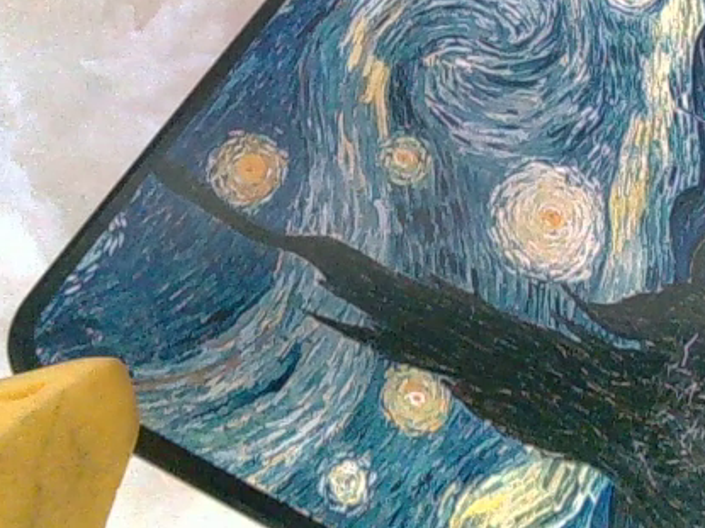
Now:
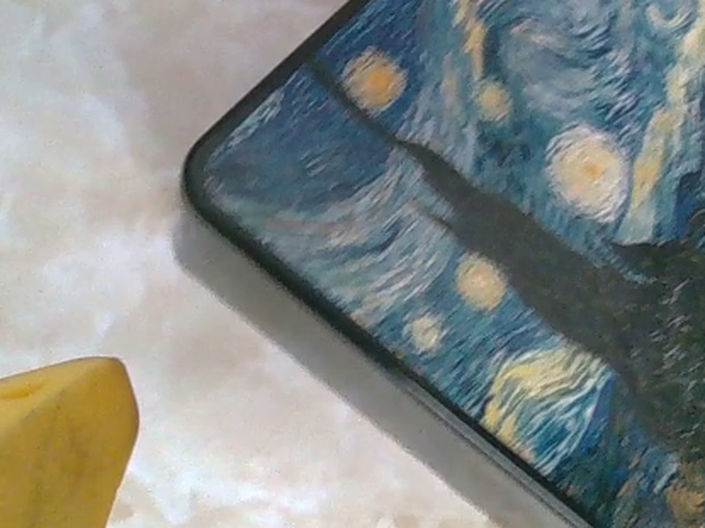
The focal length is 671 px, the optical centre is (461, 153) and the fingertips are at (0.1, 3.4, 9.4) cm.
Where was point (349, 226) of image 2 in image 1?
[232, 366]
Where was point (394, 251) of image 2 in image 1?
[296, 385]
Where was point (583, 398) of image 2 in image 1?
[572, 521]
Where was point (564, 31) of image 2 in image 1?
[498, 43]
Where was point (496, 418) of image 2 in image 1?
out of view
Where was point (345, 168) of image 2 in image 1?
[220, 293]
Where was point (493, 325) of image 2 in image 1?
[439, 451]
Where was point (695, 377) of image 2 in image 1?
out of view
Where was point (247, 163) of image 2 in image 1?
[89, 315]
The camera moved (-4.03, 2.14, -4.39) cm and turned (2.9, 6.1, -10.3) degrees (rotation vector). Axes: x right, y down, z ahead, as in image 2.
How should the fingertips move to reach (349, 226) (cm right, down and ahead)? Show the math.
In image 1: (232, 366)
Lens distortion: small
Without the rotation = (232, 366) rotated by (-2.9, -6.1, 10.3) degrees = (104, 361)
Parallax in x = 104 - 349 = -245 px
Pixels from centre = 104 - 461 = -357 px
Depth = (focal length * move right - pixels from centre * move ahead) / parallax = (671 * (-4.03) - (-357) * (-4.39)) / (-245) = (-2704.13 - 1567.23) / (-245) = -4271.36 / (-245) = 17.4 cm
Right of the camera = (x - centre x) * depth / focal length = (349 - 461) * 17.4 / 671 = -2.9 cm
Down from the camera = (y - centre y) * depth / focal length = (226 - 153) * 17.4 / 671 = 1.9 cm
Offset = (right, down, depth) - fingertips = (-2.9, 1.9, 17.4) - (0.1, 3.4, 9.4) = (-3.0, -1.5, 8.0) cm
Would closing now pinch that exact spot? no
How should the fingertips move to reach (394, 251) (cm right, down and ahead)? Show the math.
In image 1: (296, 385)
Lens distortion: small
Without the rotation = (296, 385) rotated by (-2.9, -6.1, 10.3) degrees = (170, 391)
Parallax in x = 170 - 394 = -224 px
Pixels from centre = 170 - 461 = -291 px
Depth = (focal length * move right - pixels from centre * move ahead) / parallax = (671 * (-4.03) - (-291) * (-4.39)) / (-224) = (-2704.13 - 1277.49) / (-224) = -3981.62 / (-224) = 17.8 cm
Right of the camera = (x - centre x) * depth / focal length = (394 - 461) * 17.8 / 671 = -1.8 cm
Down from the camera = (y - centre y) * depth / focal length = (251 - 153) * 17.8 / 671 = 2.6 cm
Offset = (right, down, depth) - fingertips = (-1.8, 2.6, 17.8) - (0.1, 3.4, 9.4) = (-1.9, -0.8, 8.4) cm
Would closing now pinch that exact spot? no
